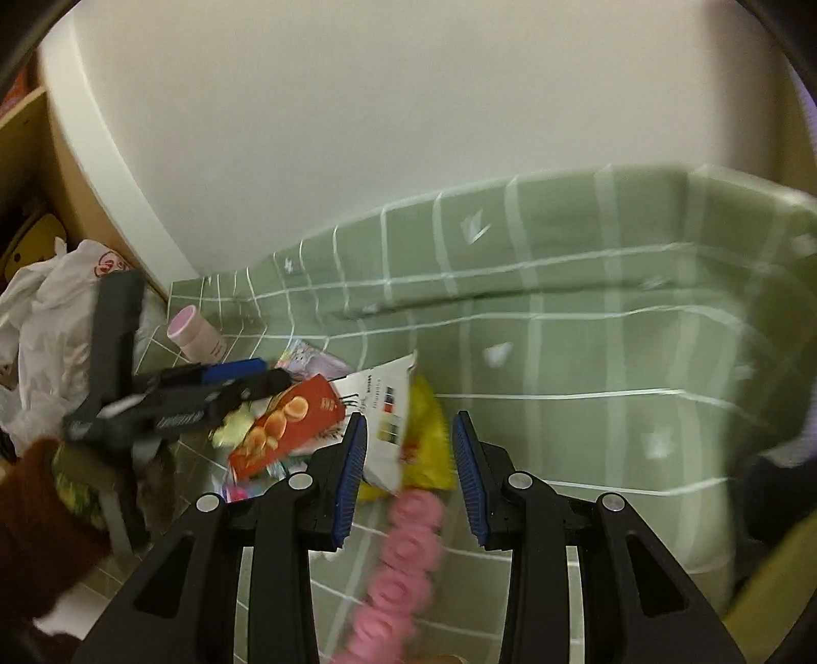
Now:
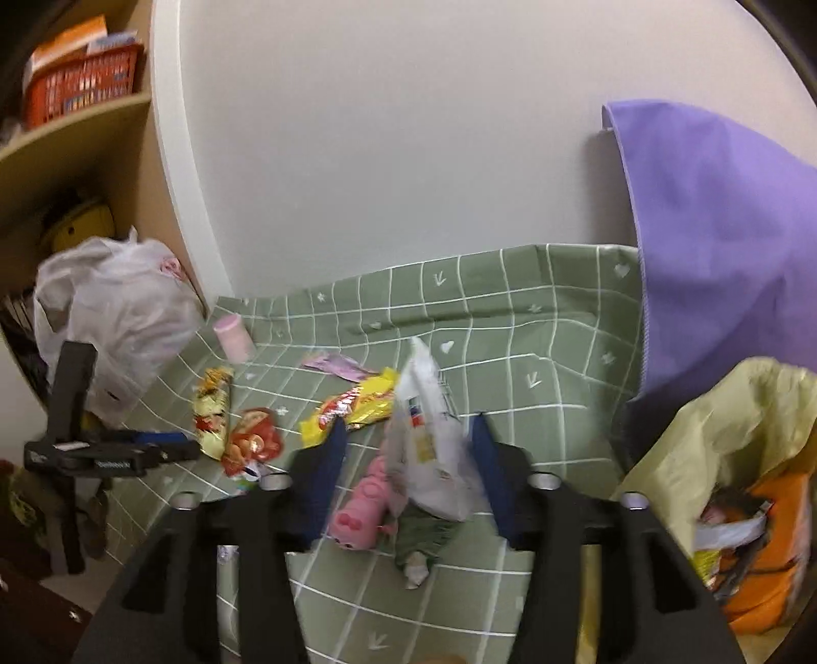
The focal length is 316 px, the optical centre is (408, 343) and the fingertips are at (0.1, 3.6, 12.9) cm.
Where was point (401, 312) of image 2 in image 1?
[409, 288]
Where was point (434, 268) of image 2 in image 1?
[463, 208]
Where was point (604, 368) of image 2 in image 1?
[738, 383]
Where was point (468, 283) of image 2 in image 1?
[534, 239]
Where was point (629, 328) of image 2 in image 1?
[787, 332]
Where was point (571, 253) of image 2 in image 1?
[736, 198]
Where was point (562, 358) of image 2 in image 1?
[698, 382]
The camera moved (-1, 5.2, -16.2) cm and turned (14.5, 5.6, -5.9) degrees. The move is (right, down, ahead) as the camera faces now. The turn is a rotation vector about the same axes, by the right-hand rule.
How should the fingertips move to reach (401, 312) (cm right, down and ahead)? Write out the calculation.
In image 1: (409, 288)
Lens distortion: small
With the camera's turn undone = (409, 288) rotated by (-14.5, -5.6, 5.9) degrees = (380, 367)
Shift in y = 367 − 312 = 55 px
Pixels from centre = 367 − 343 = 24 px
Depth = (focal length × move down − pixels from centre × move ahead) ÷ shift = (316 × 5.2 − 24 × (-16.2)) ÷ 55 = (1643.2 − (-388.8)) ÷ 55 = 2032 ÷ 55 = 36.9 cm
Right of the camera = (x − centre x) × depth ÷ focal length = (401 − 408) × 36.9 ÷ 316 = -0.8 cm
Down from the camera = (y − centre y) × depth ÷ focal length = (312 − 343) × 36.9 ÷ 316 = -3.6 cm
Offset = (right, down, depth) − fingertips = (-0.8, -3.6, 36.9) − (0.1, 3.6, 12.9) = (-0.9, -7.2, 24.0) cm
Would closing now pinch that exact spot? no
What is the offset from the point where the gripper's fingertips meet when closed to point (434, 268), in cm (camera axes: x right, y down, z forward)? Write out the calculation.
In image 1: (463, 208)
Lens distortion: too large to triangulate
Estimated depth ≈ 33.4 cm
Right of the camera = (x − centre x) × depth ÷ focal length = (434 − 408) × 33.4 ÷ 316 = 2.7 cm
Down from the camera = (y − centre y) × depth ÷ focal length = (268 − 343) × 33.4 ÷ 316 = -7.9 cm
Offset = (right, down, depth) − fingertips = (2.7, -7.9, 33.4) − (0.1, 3.6, 12.9) = (2.6, -11.5, 20.5) cm
Would closing now pinch that exact spot? no
